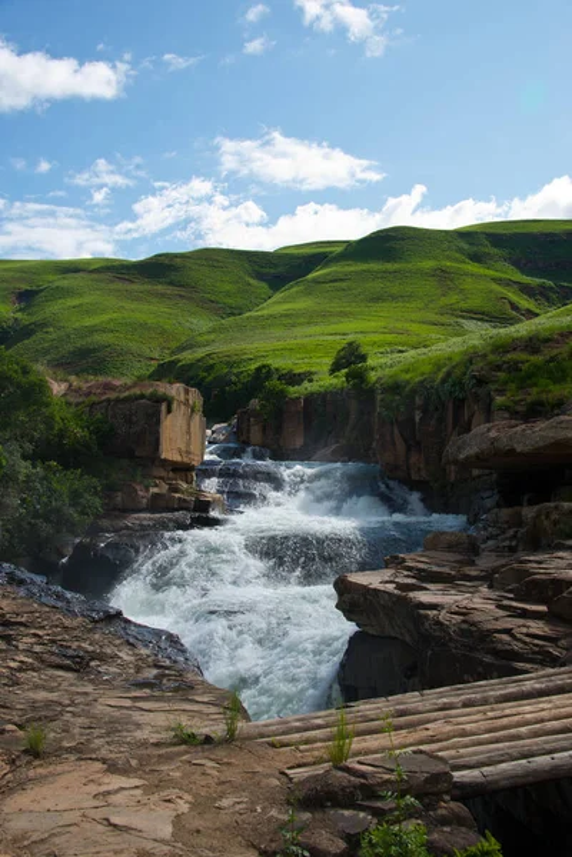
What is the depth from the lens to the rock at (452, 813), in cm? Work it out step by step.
Edge pixels: (421, 818), (475, 822)
Actual size parallel to the image plane ≈ 33.5 cm
Size in pixels = √((475 - 421)² + (822 - 818)²) = 54 px
Focal length ≈ 740 px
Distance = focal length · actual size / size in pixels = 740 · 33.5 / 54 = 459.1 cm
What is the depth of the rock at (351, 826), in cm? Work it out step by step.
Edge pixels: (328, 822), (375, 822)
Actual size parallel to the image plane ≈ 27.4 cm
Size in pixels = 375 - 328 = 47 px
Distance = focal length · actual size / size in pixels = 740 · 27.4 / 47 = 431.4 cm
